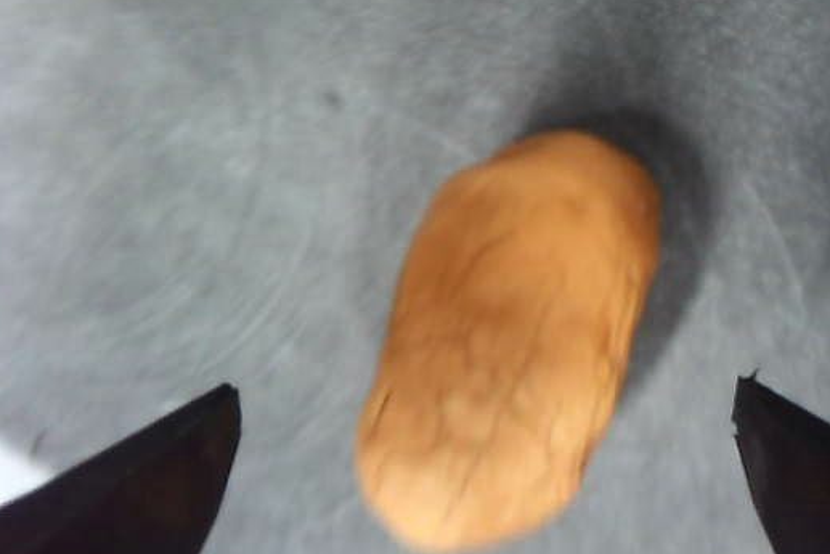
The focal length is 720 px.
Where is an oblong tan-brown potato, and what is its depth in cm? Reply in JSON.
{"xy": [528, 267], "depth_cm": 12.9}
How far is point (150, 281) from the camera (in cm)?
20.3
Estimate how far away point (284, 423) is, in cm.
20.0
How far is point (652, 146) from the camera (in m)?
0.165
